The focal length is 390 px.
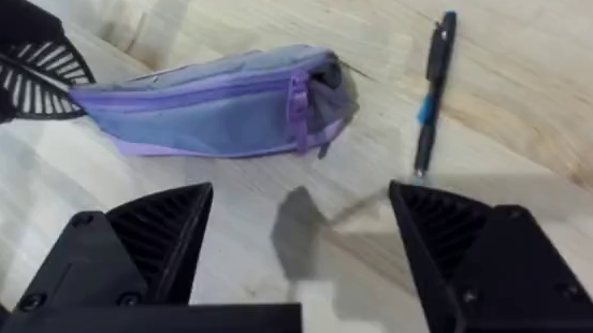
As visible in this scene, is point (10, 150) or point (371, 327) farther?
point (10, 150)

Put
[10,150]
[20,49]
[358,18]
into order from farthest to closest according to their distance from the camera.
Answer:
[10,150]
[358,18]
[20,49]

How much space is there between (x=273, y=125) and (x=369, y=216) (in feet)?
0.37

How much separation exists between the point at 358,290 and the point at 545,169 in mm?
171

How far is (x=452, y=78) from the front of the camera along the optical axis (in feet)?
1.03

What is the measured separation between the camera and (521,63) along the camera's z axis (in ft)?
1.00

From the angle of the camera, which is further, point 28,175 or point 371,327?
point 28,175

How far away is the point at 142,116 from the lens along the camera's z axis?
0.28 meters

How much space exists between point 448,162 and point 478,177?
0.03 m

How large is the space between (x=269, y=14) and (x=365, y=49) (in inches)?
3.80

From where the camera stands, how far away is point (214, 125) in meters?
0.28

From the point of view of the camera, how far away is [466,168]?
30.8cm

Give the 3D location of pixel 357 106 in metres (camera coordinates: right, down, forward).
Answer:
(0.051, -0.051, 0.333)

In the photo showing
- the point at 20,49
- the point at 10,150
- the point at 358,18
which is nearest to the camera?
the point at 20,49

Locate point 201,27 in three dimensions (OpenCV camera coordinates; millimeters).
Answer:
(-91, -134, 374)

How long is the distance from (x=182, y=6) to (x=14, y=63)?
0.526 ft

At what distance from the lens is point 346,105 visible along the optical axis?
0.33 meters

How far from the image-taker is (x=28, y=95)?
0.29 meters

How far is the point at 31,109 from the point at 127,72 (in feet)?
0.36

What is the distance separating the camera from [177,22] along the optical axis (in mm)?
381

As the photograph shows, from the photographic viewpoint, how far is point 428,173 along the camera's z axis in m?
0.32

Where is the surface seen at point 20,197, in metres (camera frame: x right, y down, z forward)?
(-0.290, 0.032, 0.413)
